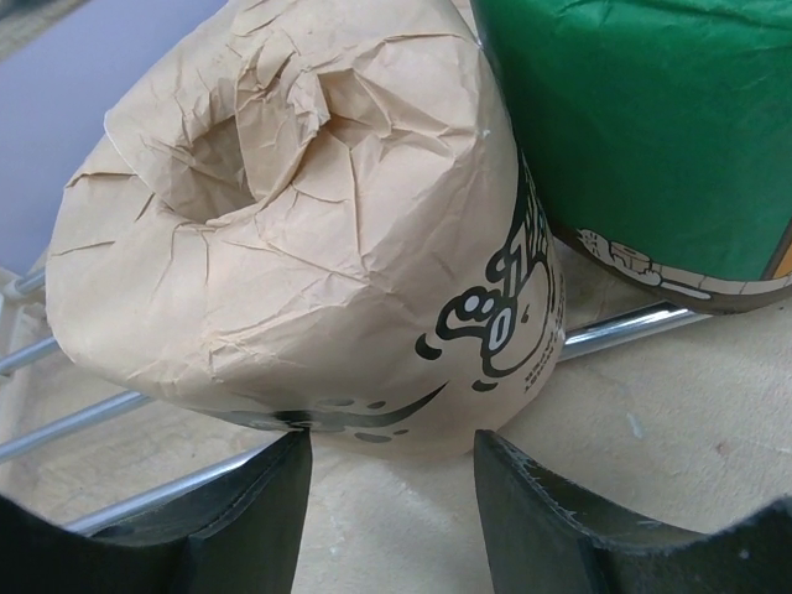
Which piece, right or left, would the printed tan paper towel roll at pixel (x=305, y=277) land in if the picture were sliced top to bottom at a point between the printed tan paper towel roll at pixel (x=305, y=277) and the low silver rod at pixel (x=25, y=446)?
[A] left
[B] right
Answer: [B]
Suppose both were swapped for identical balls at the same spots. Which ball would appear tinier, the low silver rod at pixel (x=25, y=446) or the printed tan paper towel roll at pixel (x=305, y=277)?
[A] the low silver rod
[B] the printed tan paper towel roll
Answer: [A]
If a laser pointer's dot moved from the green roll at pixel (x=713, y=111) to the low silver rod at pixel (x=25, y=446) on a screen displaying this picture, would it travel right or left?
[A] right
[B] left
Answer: [B]
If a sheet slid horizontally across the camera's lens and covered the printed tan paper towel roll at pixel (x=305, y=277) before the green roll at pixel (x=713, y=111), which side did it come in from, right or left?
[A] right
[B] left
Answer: [B]
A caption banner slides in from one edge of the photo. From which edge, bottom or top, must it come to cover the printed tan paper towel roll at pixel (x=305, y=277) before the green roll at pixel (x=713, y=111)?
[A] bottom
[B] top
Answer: [A]
